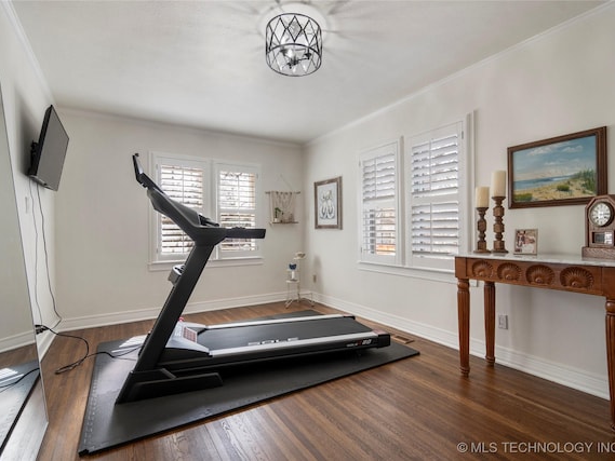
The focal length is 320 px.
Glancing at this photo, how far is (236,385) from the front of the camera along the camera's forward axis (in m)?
2.21

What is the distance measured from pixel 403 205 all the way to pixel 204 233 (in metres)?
2.17

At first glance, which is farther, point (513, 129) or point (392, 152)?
point (392, 152)

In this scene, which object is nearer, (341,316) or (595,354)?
(595,354)

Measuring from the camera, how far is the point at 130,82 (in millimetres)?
2994

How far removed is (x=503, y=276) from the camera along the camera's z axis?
2.11m

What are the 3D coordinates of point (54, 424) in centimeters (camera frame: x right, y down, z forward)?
(-141, 108, 176)

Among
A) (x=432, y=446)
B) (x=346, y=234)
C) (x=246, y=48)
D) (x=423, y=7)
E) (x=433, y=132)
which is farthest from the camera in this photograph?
(x=346, y=234)

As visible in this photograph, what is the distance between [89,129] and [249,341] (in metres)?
3.18

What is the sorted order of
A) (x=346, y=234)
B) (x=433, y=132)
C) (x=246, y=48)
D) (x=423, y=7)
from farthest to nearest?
(x=346, y=234) → (x=433, y=132) → (x=246, y=48) → (x=423, y=7)

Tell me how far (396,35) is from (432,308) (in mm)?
2411

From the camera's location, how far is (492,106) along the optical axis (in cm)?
262

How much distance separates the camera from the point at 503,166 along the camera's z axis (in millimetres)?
2541

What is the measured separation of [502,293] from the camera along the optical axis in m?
2.54

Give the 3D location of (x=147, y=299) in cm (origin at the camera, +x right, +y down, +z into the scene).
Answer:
(-203, 88, 401)

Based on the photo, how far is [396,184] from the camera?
11.4 ft

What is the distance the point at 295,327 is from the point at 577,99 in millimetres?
2803

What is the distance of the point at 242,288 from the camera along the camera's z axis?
4661 millimetres

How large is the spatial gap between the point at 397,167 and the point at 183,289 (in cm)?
251

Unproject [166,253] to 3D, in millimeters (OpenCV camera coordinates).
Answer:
(-1830, 298, 4115)

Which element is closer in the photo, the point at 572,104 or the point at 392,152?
the point at 572,104

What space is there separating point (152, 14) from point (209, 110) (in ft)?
5.44

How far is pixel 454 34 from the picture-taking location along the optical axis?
228 centimetres
